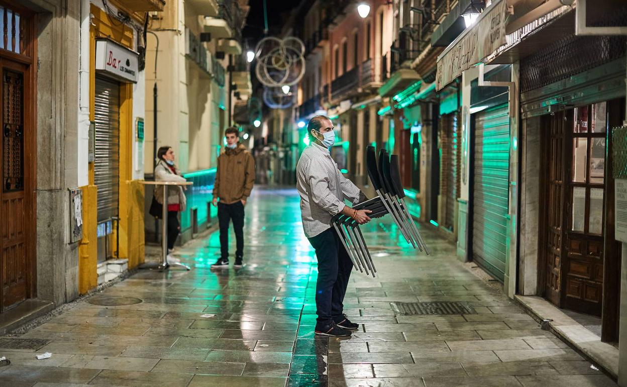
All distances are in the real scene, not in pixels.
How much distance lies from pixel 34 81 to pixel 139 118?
9.86ft

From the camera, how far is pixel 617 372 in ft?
16.4

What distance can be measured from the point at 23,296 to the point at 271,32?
5267 centimetres

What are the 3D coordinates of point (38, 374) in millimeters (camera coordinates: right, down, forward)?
(-1993, 1309, 5105)

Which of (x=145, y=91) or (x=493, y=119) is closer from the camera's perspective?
(x=493, y=119)

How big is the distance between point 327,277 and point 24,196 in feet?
10.5

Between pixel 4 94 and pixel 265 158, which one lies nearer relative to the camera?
pixel 4 94

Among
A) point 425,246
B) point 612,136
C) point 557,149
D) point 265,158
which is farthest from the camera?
point 265,158

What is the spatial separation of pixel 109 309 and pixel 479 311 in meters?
3.87

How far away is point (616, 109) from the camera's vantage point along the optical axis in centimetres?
585

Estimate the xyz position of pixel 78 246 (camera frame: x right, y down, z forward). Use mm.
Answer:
(-2611, 584, 7832)

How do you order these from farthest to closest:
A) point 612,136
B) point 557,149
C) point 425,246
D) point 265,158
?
point 265,158 > point 557,149 > point 425,246 > point 612,136

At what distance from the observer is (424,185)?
17641 millimetres

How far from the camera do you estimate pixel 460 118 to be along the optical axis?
13570 mm

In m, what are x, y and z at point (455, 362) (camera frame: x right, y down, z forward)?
(1.11, 1.33, 5.53)

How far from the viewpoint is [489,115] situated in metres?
9.70

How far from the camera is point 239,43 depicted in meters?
22.1

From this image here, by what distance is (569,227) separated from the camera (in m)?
6.95

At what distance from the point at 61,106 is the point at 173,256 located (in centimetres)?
462

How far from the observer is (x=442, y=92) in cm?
1553

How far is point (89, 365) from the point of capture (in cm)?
536

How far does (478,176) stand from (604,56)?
4751 mm

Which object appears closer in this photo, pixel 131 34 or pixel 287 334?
pixel 287 334
